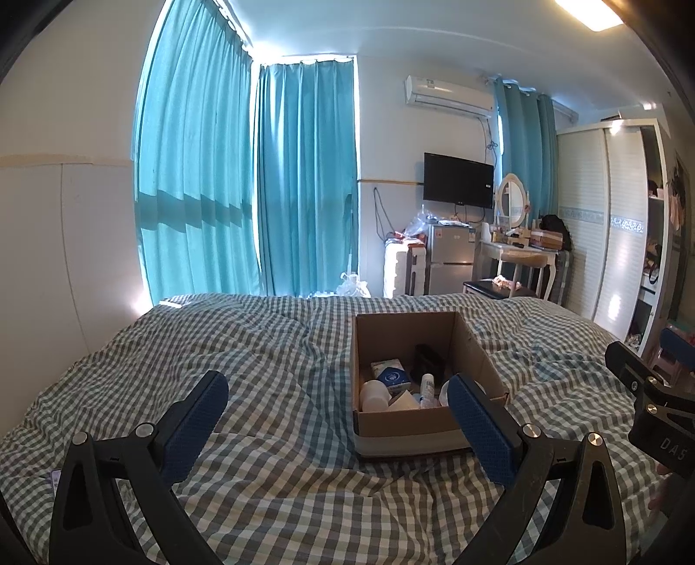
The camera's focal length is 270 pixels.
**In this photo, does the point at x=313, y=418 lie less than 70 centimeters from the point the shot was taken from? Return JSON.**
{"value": true}

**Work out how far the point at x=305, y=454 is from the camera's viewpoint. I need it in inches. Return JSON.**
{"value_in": 11}

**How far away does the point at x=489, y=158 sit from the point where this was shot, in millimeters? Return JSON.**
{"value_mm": 2054}

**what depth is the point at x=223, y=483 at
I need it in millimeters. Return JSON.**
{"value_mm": 185}

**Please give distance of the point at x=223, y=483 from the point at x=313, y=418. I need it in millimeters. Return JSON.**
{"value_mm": 191}

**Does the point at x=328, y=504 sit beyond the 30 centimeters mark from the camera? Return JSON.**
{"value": false}

